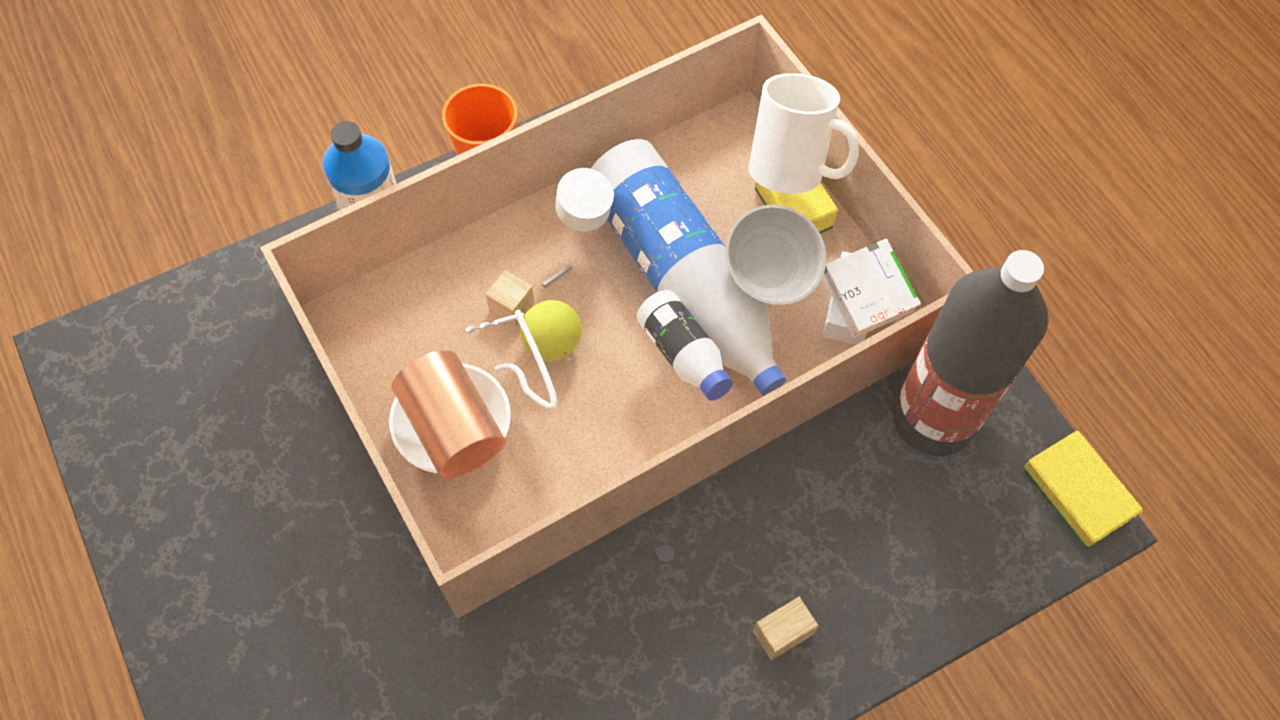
How long is the mug located at <448, 414> (cm)? Leave out the unit.
Answer:
12.3
Can you tell how far the bowl located at <775, 254> is from the camera (cm)? Leave out the unit.
Answer:
121.7
Distance between the mug located at <448, 414> and the bottle located at <972, 355> please
Report lengths in cm. Leave out the unit.
Answer:
47.7
Would a 10 cm slot accommodate the mug located at <448, 414> widthwise? Answer yes or no.
Answer:
yes
Find the depth of the mug located at <448, 414>. Report lengths in cm. Leave out the unit.
Answer:
109.6
